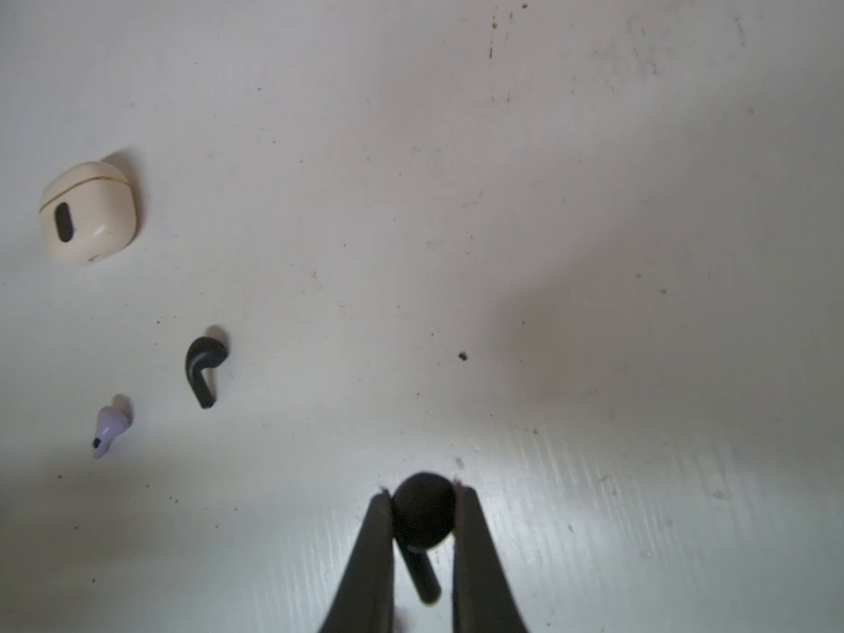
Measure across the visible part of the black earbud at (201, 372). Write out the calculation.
Real size ≈ 2.8 cm
Edge pixels: (195, 396), (212, 337)
Size in the image = √((212 - 195)² + (396 - 337)²) = 61 px
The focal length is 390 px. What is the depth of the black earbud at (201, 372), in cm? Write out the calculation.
Depth = focal length · real size / size in the image = 390 · 2.8 / 61 = 17.9 cm
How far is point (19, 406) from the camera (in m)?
0.238
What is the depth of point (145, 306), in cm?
20.8
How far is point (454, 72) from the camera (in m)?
0.158
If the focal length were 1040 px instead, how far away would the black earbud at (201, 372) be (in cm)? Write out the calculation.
Depth = focal length · real size / size in the image = 1040 · 2.8 / 61 = 47.7 cm
